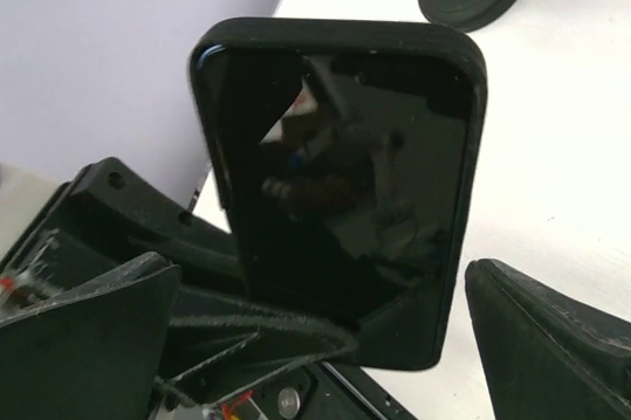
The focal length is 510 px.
Can the hand, opened 5 centimeters, get around the black phone located at [341, 102]? Write 1 for yes and 0 for no.
0
